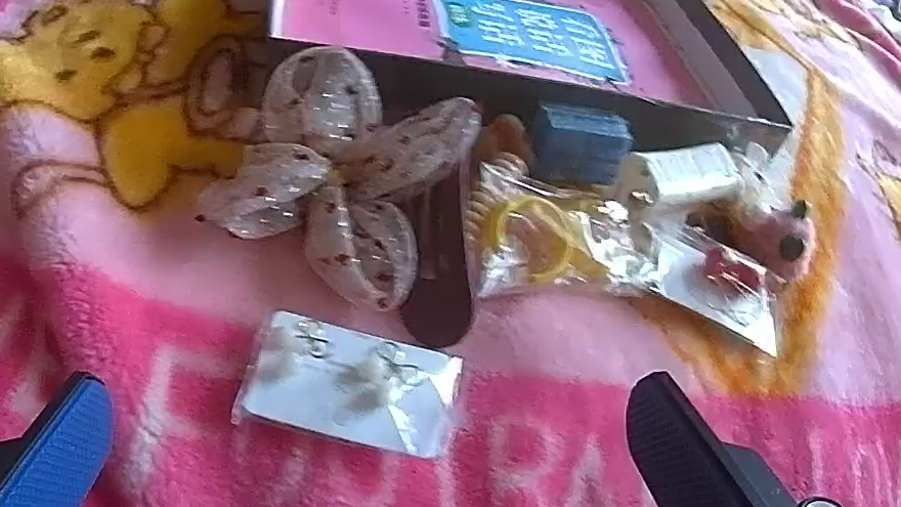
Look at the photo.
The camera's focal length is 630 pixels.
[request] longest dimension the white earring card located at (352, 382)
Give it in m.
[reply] 0.068 metres.
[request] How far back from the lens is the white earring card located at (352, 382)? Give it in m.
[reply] 0.204 metres.
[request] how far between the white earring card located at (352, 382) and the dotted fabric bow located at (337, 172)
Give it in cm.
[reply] 8.4 centimetres.
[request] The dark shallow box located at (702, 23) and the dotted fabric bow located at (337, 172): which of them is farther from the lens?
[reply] The dark shallow box.
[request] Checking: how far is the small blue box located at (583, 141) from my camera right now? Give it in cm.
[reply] 27.6 centimetres.
